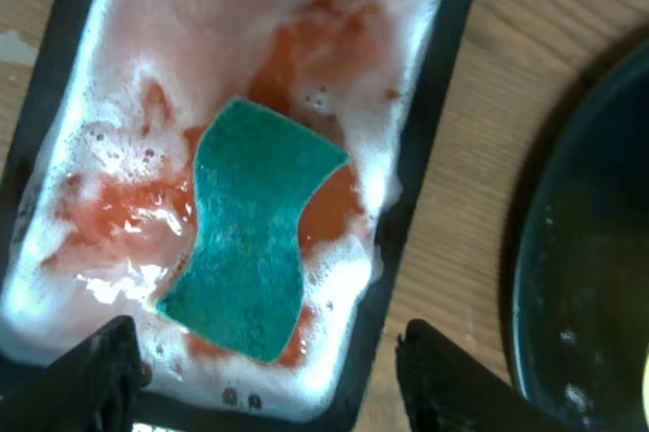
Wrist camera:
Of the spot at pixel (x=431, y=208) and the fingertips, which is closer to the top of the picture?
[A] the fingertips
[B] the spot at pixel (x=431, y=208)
[B] the spot at pixel (x=431, y=208)
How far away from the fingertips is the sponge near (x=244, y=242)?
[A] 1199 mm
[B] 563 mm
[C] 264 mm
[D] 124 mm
[D] 124 mm
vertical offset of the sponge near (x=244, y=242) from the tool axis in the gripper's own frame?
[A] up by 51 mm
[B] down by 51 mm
[B] down by 51 mm
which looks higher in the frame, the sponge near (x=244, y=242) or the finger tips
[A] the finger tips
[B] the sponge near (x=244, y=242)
[B] the sponge near (x=244, y=242)
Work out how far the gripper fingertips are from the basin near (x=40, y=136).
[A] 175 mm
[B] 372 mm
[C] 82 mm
[A] 175 mm
